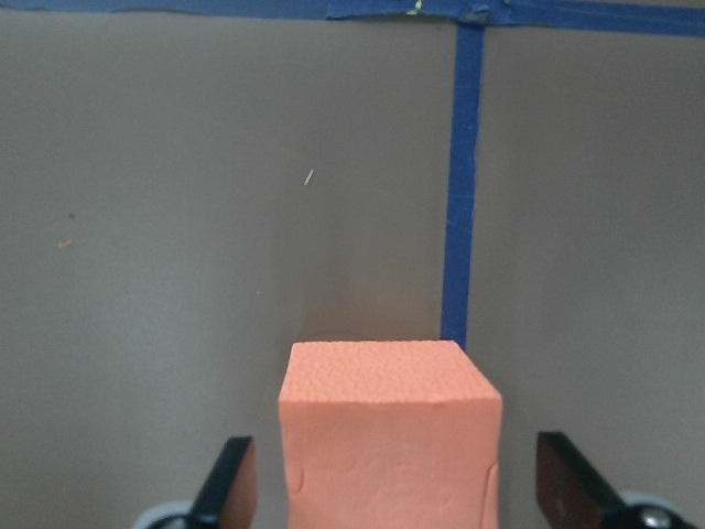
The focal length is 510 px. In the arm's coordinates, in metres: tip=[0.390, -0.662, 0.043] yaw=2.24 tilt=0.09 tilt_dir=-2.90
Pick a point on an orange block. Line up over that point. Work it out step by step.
Orange block: pixel (390, 423)
Where the gripper would land: (392, 449)
Gap right in the image ~ -0.002 m
Gap up in the image ~ 0.014 m
Image right, in the arm's axes = (cos(yaw), sin(yaw)) = (cos(2.24), sin(2.24)) = (-0.620, 0.784)
Image up, in the arm's axes = (-sin(yaw), cos(yaw)) = (-0.784, -0.620)
Move = gap right * image right + gap up * image up = -0.002 * (-0.620, 0.784) + 0.014 * (-0.784, -0.620) = (-0.010, -0.010) m
Target = tip + move = (0.390, -0.662) + (-0.010, -0.010) = (0.380, -0.672) m
Distance to move = sqrt((-0.010)**2 + (-0.010)**2) = 0.014 m
Lined up before the move (within 0.02 m)? 0.014 < 0.02, so yes
